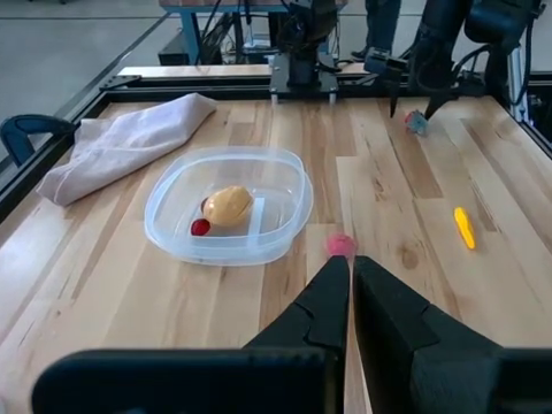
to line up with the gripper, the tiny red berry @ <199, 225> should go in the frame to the right.
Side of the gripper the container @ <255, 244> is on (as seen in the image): left
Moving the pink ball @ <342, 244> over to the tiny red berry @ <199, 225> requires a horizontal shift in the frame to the left.
